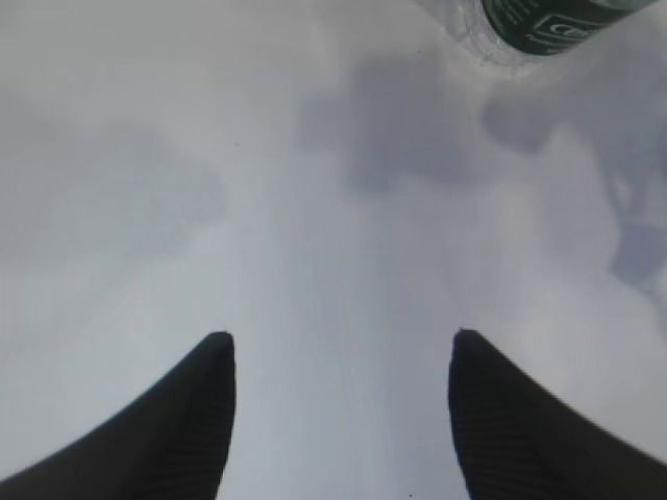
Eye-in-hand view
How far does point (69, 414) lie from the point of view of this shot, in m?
I'd estimate 0.237 m.
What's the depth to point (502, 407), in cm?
8.8 cm from the camera.
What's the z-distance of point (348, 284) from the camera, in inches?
Depth: 9.7 in.
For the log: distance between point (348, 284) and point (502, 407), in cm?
Just about 16.0 cm.
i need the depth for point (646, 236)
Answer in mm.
Around 259 mm.
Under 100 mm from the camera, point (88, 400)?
Nope
